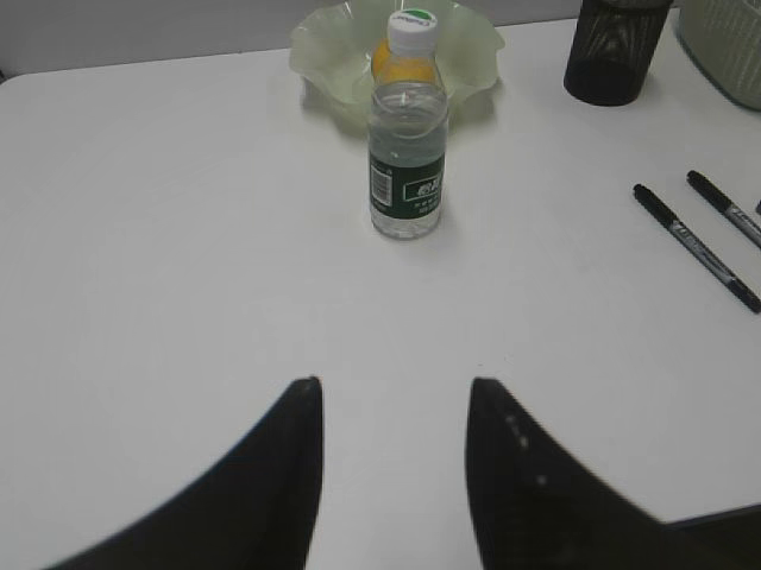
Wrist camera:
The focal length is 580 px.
Looking at this frame, should the TCP go left to align with the bottle? (Y/N) Answer: N.
how far forward along the gripper's pointing direction is the bottle relative to the finger tips
(Unit: m) Leave out the unit. Answer: 0.303
In this wrist-cam shot, should you move up or down to point straight at the bottle? Answer: up
